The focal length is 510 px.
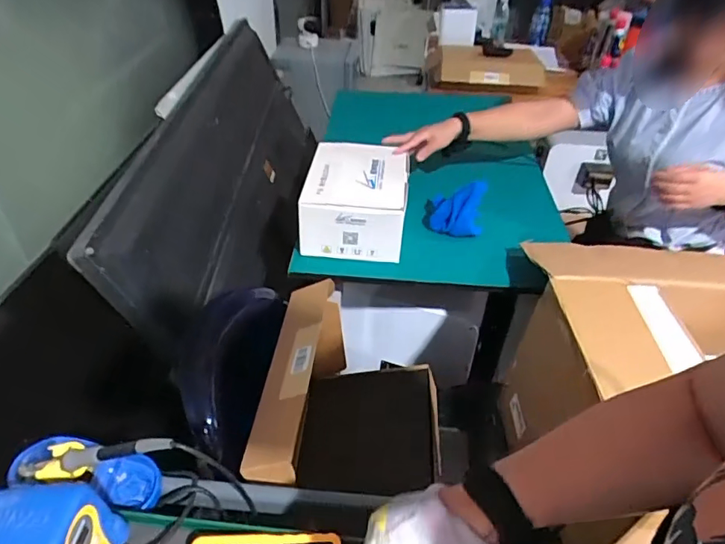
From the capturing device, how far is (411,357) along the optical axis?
4.426ft

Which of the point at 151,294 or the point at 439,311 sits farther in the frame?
the point at 439,311

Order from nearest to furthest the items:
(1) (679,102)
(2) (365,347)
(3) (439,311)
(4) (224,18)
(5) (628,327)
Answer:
(5) (628,327) → (1) (679,102) → (3) (439,311) → (2) (365,347) → (4) (224,18)

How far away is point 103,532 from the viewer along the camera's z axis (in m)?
0.478

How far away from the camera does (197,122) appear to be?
1295 mm

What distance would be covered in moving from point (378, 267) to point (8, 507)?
70.0 cm

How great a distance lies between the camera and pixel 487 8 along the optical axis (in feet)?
5.868

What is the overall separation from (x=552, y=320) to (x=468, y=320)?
30.5 centimetres

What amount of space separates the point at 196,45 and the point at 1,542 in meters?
2.048

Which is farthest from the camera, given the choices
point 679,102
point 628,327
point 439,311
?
point 439,311

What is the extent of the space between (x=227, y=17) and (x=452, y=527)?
199.9 cm

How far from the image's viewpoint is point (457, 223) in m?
1.064

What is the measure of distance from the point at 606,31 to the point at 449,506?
1675 mm

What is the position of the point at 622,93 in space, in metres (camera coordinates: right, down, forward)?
(0.540, -0.371, 1.076)

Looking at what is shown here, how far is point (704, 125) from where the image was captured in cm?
99.8

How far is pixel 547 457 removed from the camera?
0.404m

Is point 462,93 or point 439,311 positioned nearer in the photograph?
point 439,311

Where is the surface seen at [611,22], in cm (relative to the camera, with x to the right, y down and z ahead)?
(76.4, -76.6, 158.4)

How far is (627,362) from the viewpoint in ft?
2.406

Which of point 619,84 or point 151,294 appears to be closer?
point 151,294

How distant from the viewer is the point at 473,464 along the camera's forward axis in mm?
1011

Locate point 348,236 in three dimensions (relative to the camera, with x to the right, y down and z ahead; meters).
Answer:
(-0.028, -0.068, 0.974)

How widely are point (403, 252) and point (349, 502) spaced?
52.8 centimetres
